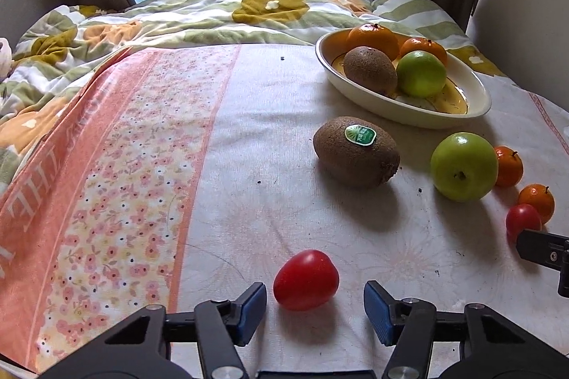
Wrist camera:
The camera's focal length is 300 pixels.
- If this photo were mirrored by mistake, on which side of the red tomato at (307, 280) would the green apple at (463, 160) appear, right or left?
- Left
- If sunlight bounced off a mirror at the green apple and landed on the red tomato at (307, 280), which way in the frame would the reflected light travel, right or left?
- Left
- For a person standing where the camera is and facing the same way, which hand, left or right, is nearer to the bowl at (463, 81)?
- Right
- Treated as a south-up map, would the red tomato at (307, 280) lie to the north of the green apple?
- Yes
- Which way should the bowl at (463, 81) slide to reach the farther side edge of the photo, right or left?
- Left
